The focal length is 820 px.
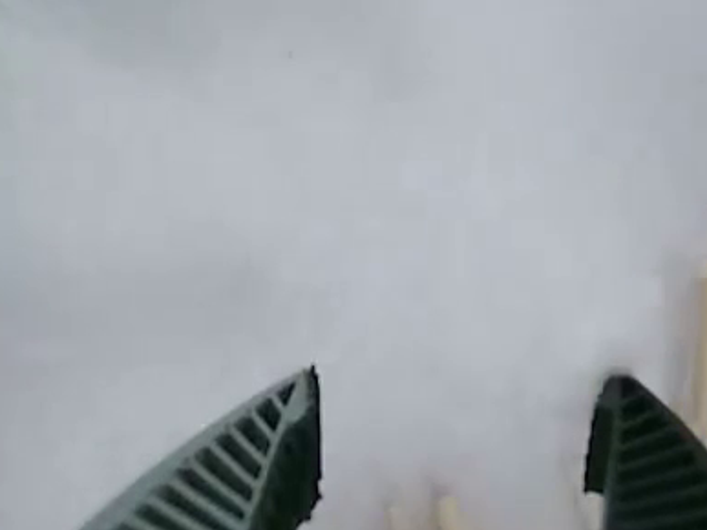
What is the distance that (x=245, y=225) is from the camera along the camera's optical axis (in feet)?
0.631

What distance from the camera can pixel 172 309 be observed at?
0.643ft

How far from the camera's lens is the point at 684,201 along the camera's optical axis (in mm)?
194

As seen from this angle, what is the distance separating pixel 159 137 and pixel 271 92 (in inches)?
1.08

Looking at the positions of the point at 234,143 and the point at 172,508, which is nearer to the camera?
the point at 172,508

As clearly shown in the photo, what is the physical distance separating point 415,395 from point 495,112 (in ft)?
0.231

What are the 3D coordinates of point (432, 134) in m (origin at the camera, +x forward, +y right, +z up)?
(0.189, 0.018, 0.030)

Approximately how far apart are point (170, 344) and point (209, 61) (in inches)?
2.63

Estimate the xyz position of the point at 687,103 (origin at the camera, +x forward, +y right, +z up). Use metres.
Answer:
(0.189, 0.077, 0.037)

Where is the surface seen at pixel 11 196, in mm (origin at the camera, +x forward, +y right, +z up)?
(190, -78, 16)

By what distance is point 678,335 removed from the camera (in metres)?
0.200

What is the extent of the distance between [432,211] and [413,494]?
0.071 meters

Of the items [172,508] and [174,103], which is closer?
[172,508]

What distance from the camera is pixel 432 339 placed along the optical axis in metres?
0.199

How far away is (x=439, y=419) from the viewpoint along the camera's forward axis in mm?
203

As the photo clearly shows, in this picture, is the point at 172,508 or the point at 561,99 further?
the point at 561,99

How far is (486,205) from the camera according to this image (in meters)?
0.193

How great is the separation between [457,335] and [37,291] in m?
0.099

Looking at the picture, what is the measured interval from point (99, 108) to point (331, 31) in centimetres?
5.5

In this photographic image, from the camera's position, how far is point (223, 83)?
0.610ft

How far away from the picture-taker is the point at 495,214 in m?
0.193
